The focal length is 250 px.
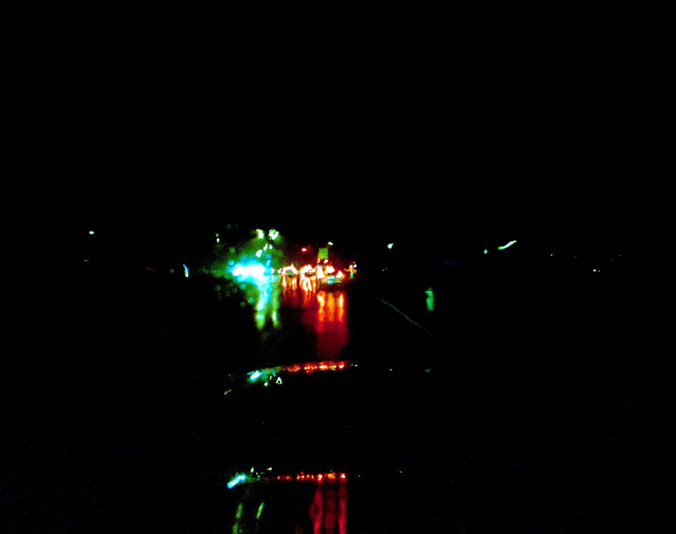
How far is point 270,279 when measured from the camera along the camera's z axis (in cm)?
6121

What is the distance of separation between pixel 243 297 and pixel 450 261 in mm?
10697

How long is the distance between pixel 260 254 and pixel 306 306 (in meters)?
53.8

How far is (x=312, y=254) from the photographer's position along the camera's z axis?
67651 millimetres

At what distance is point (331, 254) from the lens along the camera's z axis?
68.1 m

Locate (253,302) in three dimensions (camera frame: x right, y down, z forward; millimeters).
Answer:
(-3868, 1568, 10950)

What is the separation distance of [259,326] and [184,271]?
64.0 m

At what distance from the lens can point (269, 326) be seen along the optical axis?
6.50 m

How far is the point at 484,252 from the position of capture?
985 cm

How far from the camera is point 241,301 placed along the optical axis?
1134cm

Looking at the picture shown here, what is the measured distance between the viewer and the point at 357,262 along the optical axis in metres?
70.1

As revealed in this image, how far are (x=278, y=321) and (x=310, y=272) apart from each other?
3483 centimetres

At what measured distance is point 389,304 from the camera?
9.81m

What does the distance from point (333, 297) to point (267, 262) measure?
47.8 m

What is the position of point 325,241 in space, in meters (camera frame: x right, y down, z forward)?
(-4.60, -6.34, 67.82)

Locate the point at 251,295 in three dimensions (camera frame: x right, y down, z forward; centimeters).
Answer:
(-481, 159, 1338)

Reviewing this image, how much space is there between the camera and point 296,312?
8472 mm
